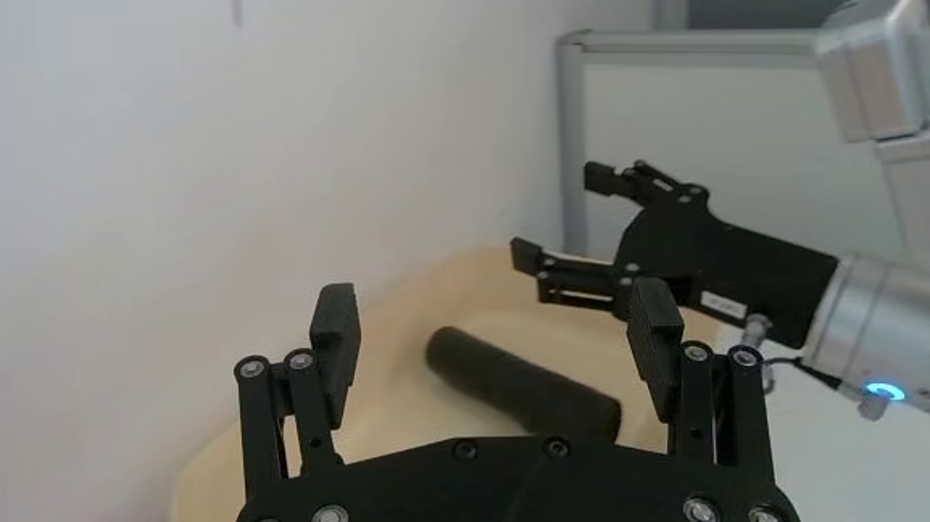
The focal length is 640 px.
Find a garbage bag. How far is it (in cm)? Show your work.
Pixel: (524, 385)
Opposite edges: (509, 418), (533, 364)
Apparent span = √((533 - 509)² + (418 - 364)²) = 59 px
Real span ≈ 4.6 cm
Depth = focal length × real span / apparent span = 640 × 4.6 / 59 = 49.9 cm
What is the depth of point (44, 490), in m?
0.35
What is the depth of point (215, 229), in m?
0.40
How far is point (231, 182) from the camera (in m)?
0.40
